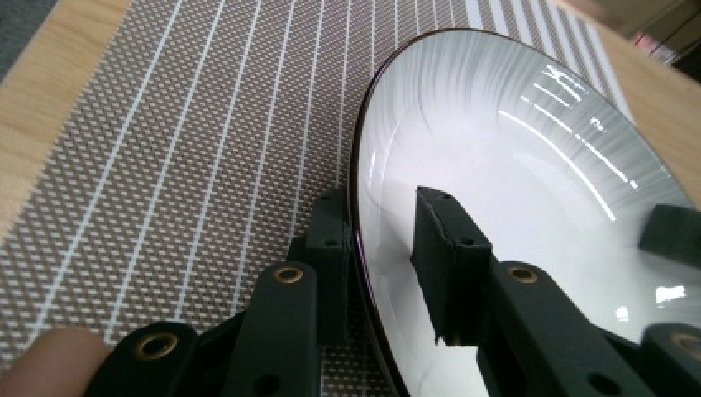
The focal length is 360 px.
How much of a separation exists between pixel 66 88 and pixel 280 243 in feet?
0.23

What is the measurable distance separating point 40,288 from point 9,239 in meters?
0.01

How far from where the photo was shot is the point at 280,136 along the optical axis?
0.12 metres

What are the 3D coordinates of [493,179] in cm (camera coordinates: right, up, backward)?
(6.0, 0.8, -15.0)

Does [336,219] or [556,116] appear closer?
[336,219]

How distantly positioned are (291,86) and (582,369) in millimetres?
117

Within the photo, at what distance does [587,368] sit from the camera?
0.157ft

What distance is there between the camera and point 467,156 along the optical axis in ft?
0.48

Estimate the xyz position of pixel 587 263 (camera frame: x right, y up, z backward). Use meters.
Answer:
(0.106, -0.029, -0.160)

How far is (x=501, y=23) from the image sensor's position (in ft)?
0.74

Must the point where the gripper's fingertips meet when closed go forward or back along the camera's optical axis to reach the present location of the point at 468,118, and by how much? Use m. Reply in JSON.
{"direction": "forward", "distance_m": 0.037}

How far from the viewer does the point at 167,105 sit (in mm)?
107

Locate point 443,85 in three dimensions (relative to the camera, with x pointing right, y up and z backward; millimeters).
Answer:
(35, 43, -135)

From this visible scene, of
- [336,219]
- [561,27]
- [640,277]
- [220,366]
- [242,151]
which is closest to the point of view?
[220,366]

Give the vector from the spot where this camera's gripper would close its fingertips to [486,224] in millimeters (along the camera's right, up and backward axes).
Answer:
(41, -2, -21)

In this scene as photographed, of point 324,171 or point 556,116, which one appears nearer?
point 324,171

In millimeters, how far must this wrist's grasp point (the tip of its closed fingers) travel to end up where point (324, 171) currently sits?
26

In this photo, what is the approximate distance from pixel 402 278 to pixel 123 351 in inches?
2.53

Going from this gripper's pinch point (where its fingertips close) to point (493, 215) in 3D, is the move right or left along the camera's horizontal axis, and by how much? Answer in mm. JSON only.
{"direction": "right", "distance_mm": 46}

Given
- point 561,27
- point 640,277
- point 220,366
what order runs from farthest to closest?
point 561,27, point 640,277, point 220,366

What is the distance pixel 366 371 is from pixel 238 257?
0.147 feet

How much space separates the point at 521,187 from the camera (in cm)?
15.9

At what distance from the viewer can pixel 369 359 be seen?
88 mm

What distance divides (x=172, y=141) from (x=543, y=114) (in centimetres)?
15.9

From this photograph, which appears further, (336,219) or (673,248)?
(673,248)

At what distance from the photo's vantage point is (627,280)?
0.16 metres

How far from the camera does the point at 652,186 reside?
16.7cm
